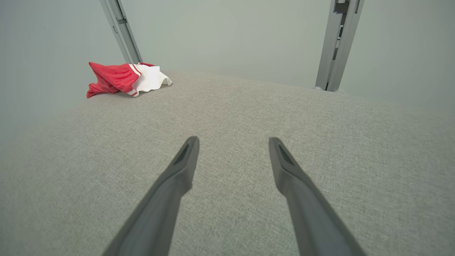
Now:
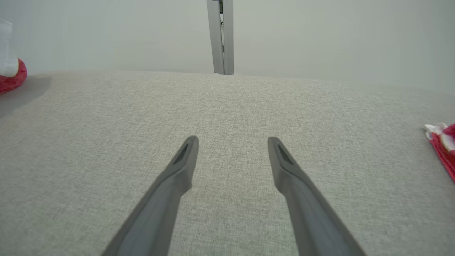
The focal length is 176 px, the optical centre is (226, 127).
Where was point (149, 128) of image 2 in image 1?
[301, 149]
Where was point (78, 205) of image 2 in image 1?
[256, 216]
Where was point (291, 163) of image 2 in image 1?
on the gripper
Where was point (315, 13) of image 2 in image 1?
out of view
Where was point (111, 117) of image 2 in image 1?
[256, 128]
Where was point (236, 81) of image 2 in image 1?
[377, 108]
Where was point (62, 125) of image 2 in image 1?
[212, 127]
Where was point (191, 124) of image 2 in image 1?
[347, 154]
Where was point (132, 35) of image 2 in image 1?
[240, 43]
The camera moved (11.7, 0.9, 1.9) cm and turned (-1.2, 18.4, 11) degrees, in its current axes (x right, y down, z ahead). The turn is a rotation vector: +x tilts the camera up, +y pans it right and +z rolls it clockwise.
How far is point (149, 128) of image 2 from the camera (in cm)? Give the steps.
Same point in image 1: (301, 149)
Lens distortion: small
Without the rotation = (301, 149) rotated by (1.2, -18.4, -11) degrees = (243, 135)
Shift in x = 243 − 149 = 94 px
Pixels from centre = 243 − 226 = 17 px
Depth = (focal length × move right − pixels from centre × move ahead) ÷ shift = (176 × 11.7 − 17 × 1.9) ÷ 94 = (2059.2 − 32.3) ÷ 94 = 2026.9 ÷ 94 = 21.6 cm
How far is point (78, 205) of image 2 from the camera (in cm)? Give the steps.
Same point in image 1: (256, 216)
Lens distortion: too large to triangulate
Estimated depth ≈ 14.5 cm
